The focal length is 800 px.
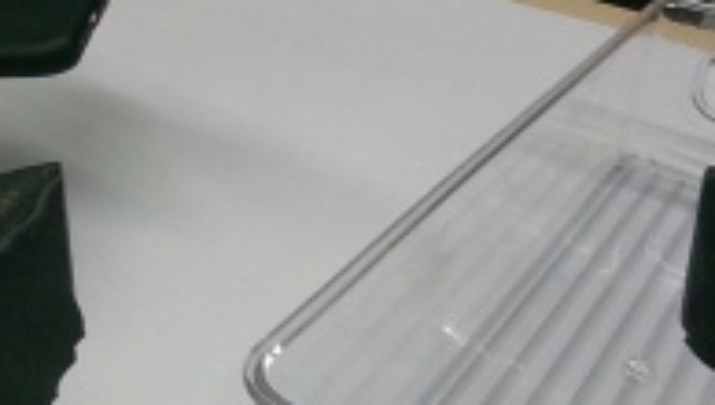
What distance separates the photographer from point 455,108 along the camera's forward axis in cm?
38.8

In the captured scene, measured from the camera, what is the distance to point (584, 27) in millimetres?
481

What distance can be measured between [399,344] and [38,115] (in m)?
0.230

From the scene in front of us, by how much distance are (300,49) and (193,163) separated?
12.7 centimetres

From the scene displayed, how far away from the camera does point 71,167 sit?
0.327 metres

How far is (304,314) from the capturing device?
156mm

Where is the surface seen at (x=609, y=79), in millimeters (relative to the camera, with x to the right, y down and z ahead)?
(88, -44, 285)

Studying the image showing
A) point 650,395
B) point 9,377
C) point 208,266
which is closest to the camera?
point 9,377

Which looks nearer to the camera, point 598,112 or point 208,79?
point 598,112

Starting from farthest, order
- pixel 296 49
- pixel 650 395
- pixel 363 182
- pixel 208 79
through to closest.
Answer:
pixel 296 49
pixel 208 79
pixel 363 182
pixel 650 395

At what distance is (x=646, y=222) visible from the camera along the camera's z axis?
1.036 ft

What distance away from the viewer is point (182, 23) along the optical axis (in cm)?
45.5

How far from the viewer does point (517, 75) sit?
1.386ft

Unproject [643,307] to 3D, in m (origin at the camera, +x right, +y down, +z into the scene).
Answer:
(0.095, 0.035, 0.276)

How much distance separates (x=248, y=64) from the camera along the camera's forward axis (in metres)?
0.414

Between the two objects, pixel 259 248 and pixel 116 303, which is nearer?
pixel 116 303

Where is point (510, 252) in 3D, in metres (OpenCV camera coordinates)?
(0.049, 0.016, 0.266)

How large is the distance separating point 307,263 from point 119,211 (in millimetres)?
78

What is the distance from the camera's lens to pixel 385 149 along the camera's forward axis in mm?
353

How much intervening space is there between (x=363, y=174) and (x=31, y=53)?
14.2 centimetres

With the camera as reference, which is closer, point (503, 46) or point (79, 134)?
point (79, 134)

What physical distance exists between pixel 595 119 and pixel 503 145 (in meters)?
0.088

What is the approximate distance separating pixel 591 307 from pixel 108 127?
218 millimetres
